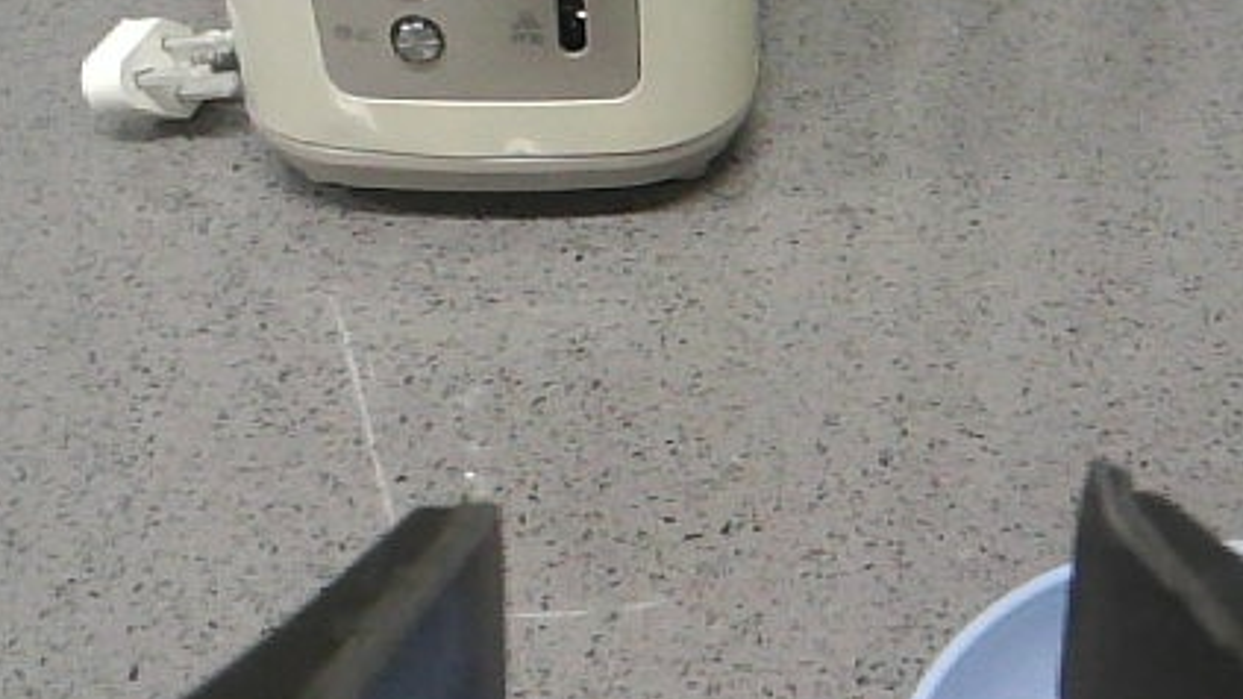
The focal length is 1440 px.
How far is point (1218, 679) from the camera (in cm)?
9.0
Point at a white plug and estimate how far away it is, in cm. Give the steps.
Location: (160, 69)
Endpoints: (161, 19), (161, 116)
Span in pixels = 116 - 19 = 97 px
Physical span ≈ 3.0 cm
Depth = focal length · physical span / span in pixels = 1440 · 3.0 / 97 = 44.5 cm
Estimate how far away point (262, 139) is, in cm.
41.5
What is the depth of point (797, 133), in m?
0.464
